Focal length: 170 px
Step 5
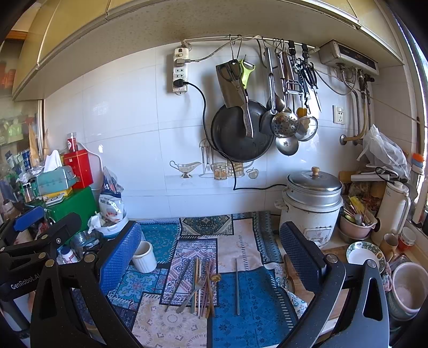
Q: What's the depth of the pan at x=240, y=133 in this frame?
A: ~56.5 cm
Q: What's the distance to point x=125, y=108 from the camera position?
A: ~62.3 cm
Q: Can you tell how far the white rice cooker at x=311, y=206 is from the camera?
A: ~46.5 cm
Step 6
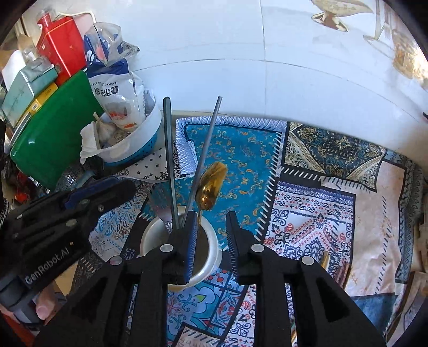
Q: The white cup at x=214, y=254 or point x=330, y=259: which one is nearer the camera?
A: the white cup at x=214, y=254
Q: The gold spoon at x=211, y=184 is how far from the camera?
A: ~14.9 cm
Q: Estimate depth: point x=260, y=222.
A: ~25.3 cm
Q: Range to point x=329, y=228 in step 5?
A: ~46.2 cm
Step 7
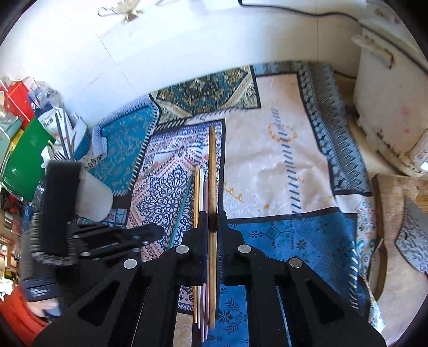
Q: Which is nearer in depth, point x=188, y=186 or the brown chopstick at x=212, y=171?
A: the brown chopstick at x=212, y=171
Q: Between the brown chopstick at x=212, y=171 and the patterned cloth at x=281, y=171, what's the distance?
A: ~13.9 cm
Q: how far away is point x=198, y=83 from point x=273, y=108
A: ~16.7 cm
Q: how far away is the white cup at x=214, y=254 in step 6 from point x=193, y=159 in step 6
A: ~20.2 cm
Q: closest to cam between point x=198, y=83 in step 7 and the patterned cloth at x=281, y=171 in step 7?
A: the patterned cloth at x=281, y=171 in step 7
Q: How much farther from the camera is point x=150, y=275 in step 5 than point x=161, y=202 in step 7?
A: 22.1 cm
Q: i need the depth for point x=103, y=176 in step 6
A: ~29.0 cm
